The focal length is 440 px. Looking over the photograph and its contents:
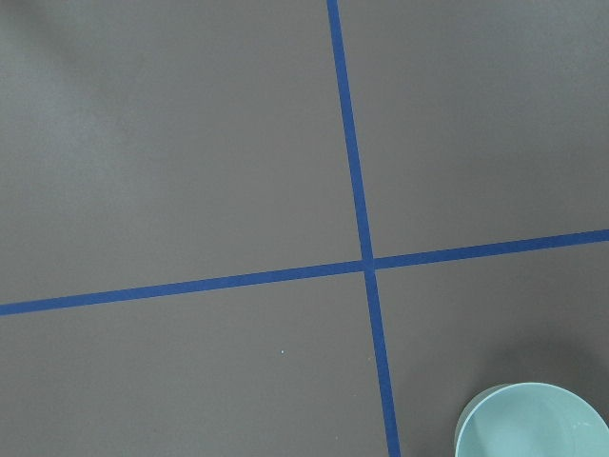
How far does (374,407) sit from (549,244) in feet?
0.697

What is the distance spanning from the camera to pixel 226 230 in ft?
1.363

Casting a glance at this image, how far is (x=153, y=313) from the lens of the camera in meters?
0.412

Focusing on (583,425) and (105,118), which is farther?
(105,118)

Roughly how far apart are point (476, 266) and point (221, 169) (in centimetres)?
25.2

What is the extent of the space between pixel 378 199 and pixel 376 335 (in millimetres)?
124

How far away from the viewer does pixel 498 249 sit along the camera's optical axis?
1.300 ft

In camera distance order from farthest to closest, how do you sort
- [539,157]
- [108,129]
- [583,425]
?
[108,129]
[539,157]
[583,425]

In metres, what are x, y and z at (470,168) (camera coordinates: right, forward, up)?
(0.153, 0.406, 0.057)

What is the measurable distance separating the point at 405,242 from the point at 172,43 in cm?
30.1

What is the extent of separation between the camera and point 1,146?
44.1 cm

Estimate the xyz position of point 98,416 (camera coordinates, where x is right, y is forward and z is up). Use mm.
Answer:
(-189, 405, -171)

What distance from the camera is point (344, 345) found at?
39.6 cm

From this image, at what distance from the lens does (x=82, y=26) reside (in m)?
0.450

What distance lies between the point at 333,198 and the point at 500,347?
19.8 centimetres

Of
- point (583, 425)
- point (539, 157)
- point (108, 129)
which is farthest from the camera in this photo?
point (108, 129)

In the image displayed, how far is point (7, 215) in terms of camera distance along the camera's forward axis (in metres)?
0.432

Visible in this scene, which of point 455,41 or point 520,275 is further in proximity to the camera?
point 455,41

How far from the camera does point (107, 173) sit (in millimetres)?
430

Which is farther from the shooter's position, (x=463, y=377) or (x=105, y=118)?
(x=105, y=118)

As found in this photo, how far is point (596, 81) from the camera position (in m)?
0.407

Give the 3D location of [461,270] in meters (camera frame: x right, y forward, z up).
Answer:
(0.140, 0.396, -0.036)

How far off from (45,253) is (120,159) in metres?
0.116
